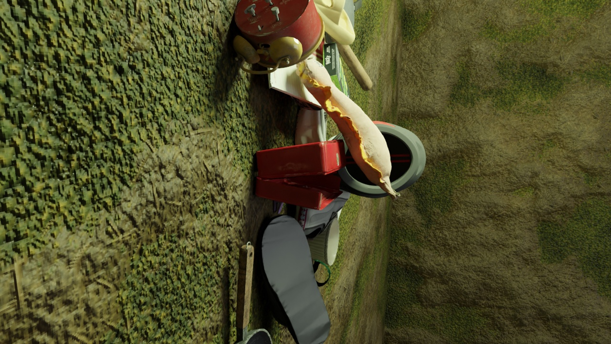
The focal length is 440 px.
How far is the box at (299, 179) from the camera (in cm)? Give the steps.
Edges: (256, 163), (345, 163)
Physical size parallel to the image plane ~ 15.6 cm
Size in the image = 345 - 256 = 89 px
Distance from the camera = focal length * physical size / size in the image = 440 * 15.6 / 89 = 77.1 cm
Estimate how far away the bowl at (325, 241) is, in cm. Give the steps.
Edges: (335, 217), (329, 265)
Physical size parallel to the image plane ~ 11.8 cm
Size in the image = sqrt((335 - 329)**2 + (265 - 217)**2) = 48 px
Distance from the camera = focal length * physical size / size in the image = 440 * 11.8 / 48 = 108.2 cm
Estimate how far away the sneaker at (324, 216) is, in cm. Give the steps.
Edges: (297, 215), (350, 195)
Physical size parallel to the image plane ~ 12.8 cm
Size in the image = sqrt((350 - 297)**2 + (215 - 195)**2) = 57 px
Distance from the camera = focal length * physical size / size in the image = 440 * 12.8 / 57 = 98.8 cm
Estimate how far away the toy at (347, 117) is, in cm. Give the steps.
Edges: (307, 57), (399, 195)
Physical size parallel to the image plane ~ 28.7 cm
Size in the image = sqrt((399 - 307)**2 + (195 - 57)**2) = 166 px
Distance from the camera = focal length * physical size / size in the image = 440 * 28.7 / 166 = 76.1 cm
